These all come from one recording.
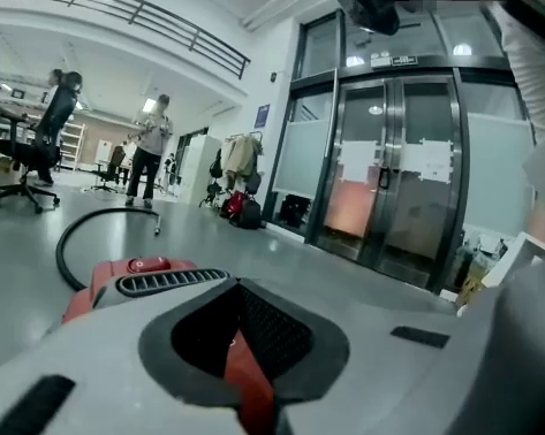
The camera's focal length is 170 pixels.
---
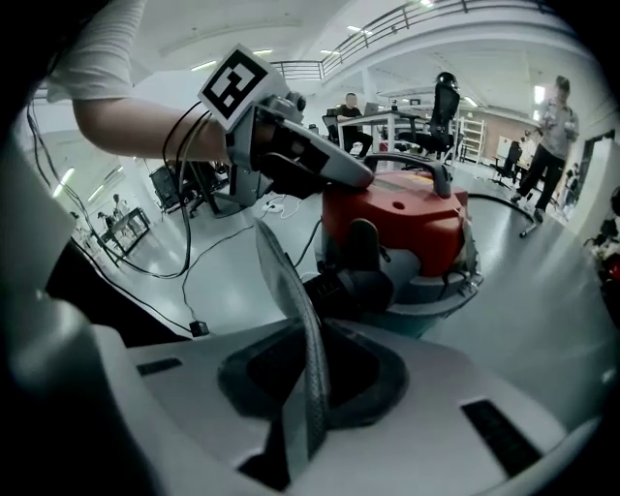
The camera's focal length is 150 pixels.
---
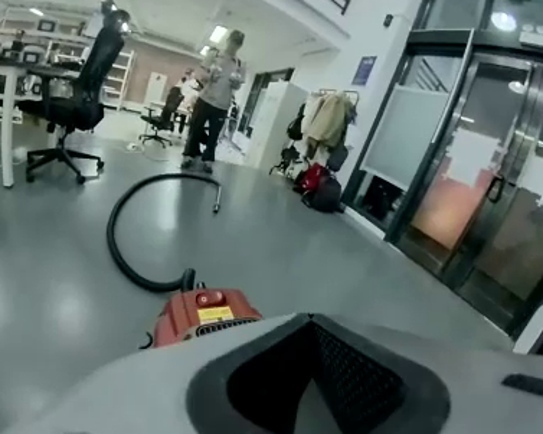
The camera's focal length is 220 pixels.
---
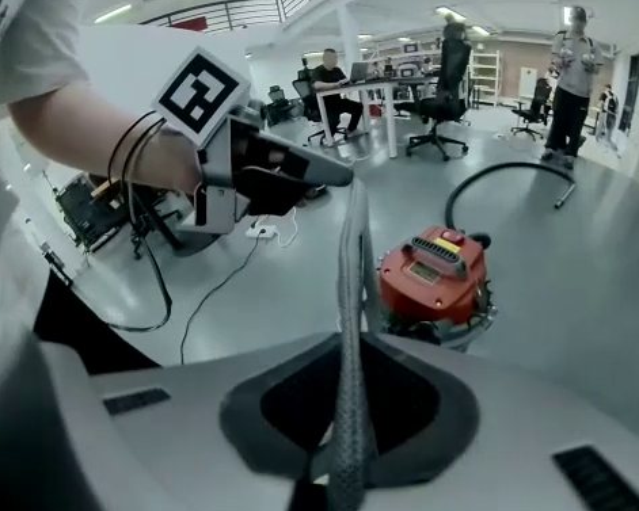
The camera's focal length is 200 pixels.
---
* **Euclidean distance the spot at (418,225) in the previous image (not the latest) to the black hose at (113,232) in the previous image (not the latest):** 9 ft
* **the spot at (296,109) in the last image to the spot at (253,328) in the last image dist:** 21 ft
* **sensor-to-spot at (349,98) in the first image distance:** 7 ft
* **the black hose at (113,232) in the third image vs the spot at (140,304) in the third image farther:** the black hose at (113,232) in the third image
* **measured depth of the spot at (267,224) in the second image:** 4 ft
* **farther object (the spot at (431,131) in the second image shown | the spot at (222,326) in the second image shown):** the spot at (431,131) in the second image shown
